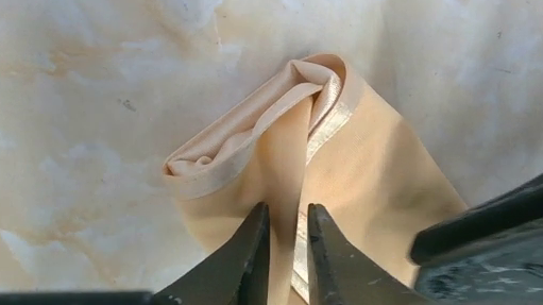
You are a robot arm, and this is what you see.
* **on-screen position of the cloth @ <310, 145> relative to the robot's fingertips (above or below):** above
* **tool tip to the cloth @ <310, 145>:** 24 mm
